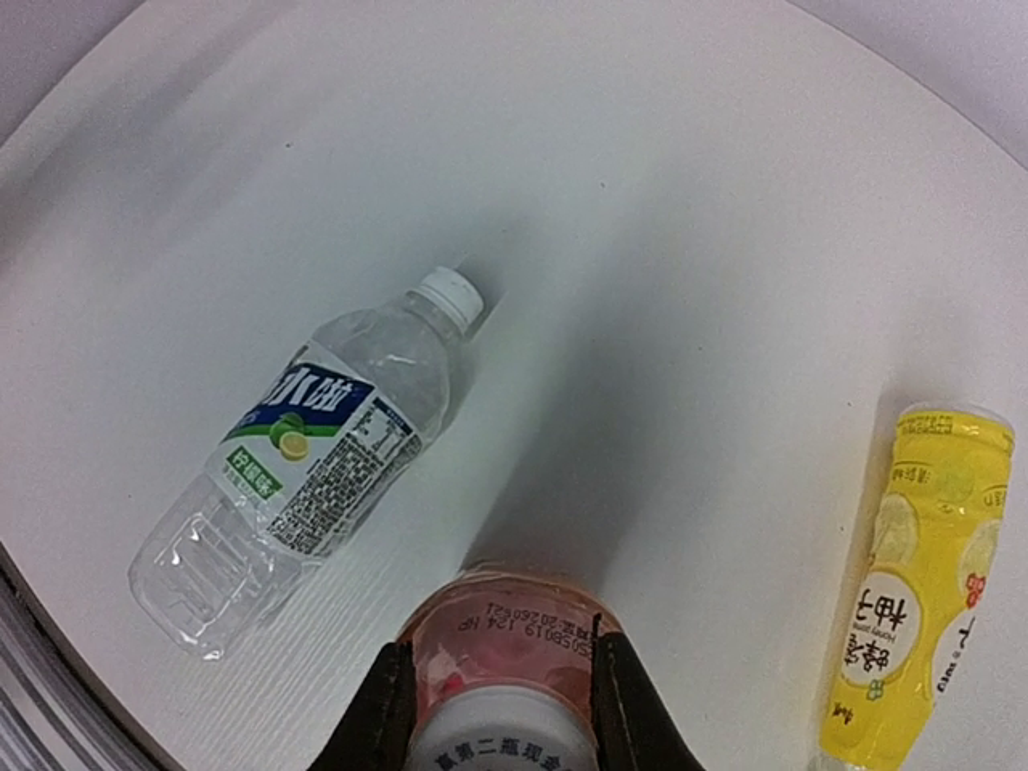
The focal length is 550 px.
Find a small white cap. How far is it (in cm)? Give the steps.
Location: (444, 288)
Opposite edges: (429, 274), (476, 318)
Size in pixels = sqrt((476 - 429)^2 + (318 - 274)^2) = 64 px
Real size: about 2.9 cm
Depth = focal length * real size / size in pixels = 550 * 2.9 / 64 = 24.9 cm
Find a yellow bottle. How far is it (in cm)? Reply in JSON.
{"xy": [940, 513], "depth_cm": 18.6}
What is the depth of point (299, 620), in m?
0.239
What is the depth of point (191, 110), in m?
0.335
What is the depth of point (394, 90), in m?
0.327
